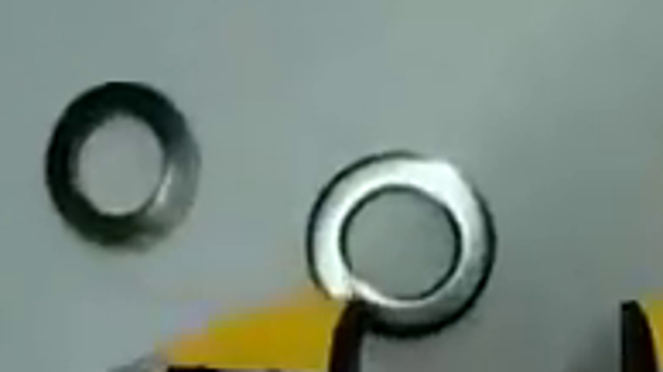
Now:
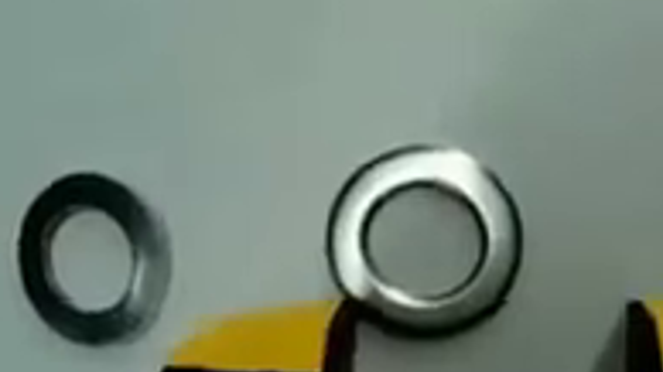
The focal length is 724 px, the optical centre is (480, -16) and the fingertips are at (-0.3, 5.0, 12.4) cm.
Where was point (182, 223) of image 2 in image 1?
[209, 144]
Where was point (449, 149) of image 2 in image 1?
[435, 160]
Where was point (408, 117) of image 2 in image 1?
[420, 112]
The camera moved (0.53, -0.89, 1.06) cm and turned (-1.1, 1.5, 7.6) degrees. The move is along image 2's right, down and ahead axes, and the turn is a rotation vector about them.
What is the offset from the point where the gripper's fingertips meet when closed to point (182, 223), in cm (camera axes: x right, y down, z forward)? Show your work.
Match in image 1: (209, 144)
Lens distortion: too large to triangulate
Depth ~ 13.2 cm
Right of the camera ~ -6.0 cm
Down from the camera ~ 4.8 cm
From the fingertips = (right, down, depth) - fingertips = (-6.0, 4.8, 13.2) - (-0.3, 5.0, 12.4) = (-5.7, -0.2, 0.8) cm
Between the fingers? no
